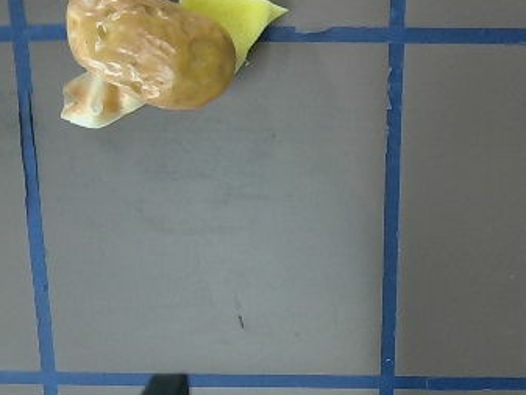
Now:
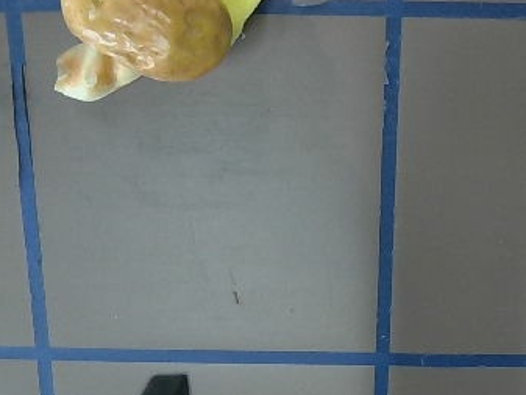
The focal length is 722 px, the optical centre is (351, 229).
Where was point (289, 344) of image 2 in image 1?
[294, 368]
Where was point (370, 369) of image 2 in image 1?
[374, 392]
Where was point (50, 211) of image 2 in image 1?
[56, 237]
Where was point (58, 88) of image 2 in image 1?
[64, 115]
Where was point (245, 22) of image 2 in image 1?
[249, 50]
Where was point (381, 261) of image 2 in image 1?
[385, 285]
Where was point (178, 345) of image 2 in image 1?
[183, 370]
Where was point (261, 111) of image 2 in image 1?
[265, 137]
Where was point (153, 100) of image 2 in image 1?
[158, 127]
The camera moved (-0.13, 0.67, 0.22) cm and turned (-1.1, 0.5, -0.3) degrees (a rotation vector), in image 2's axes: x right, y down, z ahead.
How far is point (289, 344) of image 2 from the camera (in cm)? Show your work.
Same point in image 1: (294, 368)
Lens distortion: small
Without the rotation = (294, 368) rotated by (1.1, -0.5, 0.3) degrees = (287, 353)
Disparity in y = 353 − 344 = 9 px, too small to triangulate
Depth ≈ 48.8 cm
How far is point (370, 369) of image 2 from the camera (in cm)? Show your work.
Same point in image 1: (374, 392)
Lens distortion: small
Without the rotation = (374, 392) rotated by (1.1, -0.5, 0.3) degrees = (367, 378)
Disparity in y = 378 − 369 = 9 px, too small to triangulate
Depth ≈ 49.1 cm
